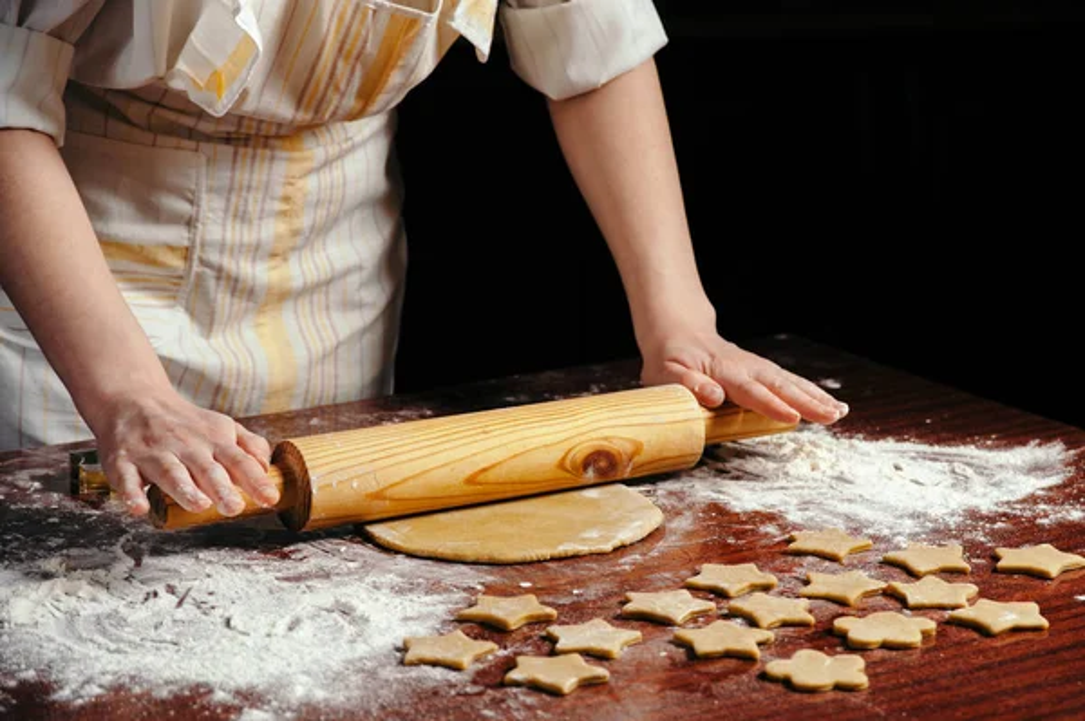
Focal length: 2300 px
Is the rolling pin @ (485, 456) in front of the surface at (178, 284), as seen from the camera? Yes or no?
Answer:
Yes.
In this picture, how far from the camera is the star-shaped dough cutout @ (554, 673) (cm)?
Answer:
128.1 cm.
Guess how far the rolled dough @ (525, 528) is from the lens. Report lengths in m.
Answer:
1.489 m.
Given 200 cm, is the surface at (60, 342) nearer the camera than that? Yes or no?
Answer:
Yes.
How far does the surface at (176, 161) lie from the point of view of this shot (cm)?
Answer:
172.4 cm.
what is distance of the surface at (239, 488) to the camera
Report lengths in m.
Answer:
1.430 m.
